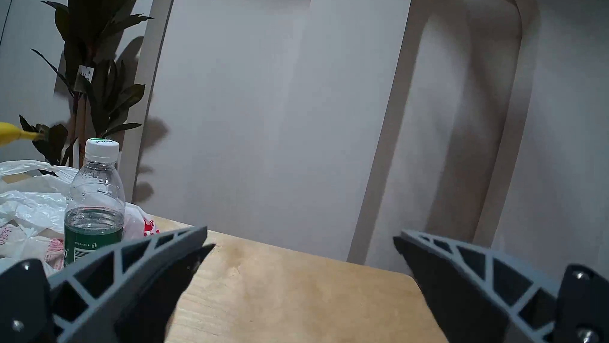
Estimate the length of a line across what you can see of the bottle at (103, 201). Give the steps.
Real size ~ 5.7 cm
Edge pixels: (67, 201), (125, 202)
Size in the image = sqrt((125 - 67)**2 + (202 - 201)**2) = 58 px
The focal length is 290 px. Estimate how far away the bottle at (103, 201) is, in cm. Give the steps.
Depth = focal length * real size / size in the image = 290 * 5.7 / 58 = 28.5 cm
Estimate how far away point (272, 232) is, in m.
1.545
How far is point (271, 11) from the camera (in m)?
1.625
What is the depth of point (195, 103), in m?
1.659
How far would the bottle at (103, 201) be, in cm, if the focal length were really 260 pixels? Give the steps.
Depth = focal length * real size / size in the image = 260 * 5.7 / 58 = 25.6 cm
